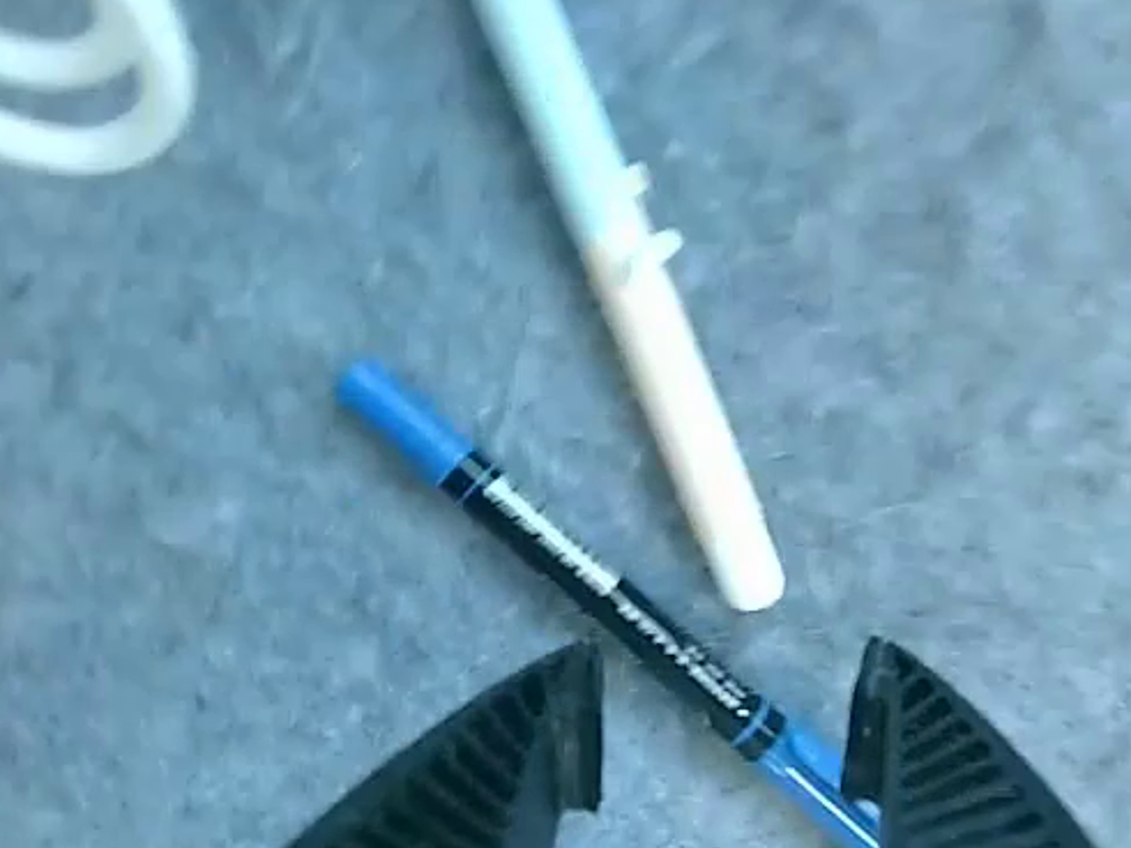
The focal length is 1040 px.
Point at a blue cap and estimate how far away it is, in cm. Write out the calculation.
Pixel: (372, 395)
Edge pixels: (349, 369), (454, 466)
Span in pixels = √((454 - 349)² + (466 - 369)²) = 143 px
Physical span ≈ 2.4 cm
Distance from the camera = focal length × physical span / span in pixels = 1040 × 2.4 / 143 = 17.5 cm
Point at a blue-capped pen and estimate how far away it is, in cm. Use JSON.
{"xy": [791, 756], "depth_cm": 18.9}
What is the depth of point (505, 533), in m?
0.182
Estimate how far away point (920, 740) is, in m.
0.108
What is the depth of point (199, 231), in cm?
17.9
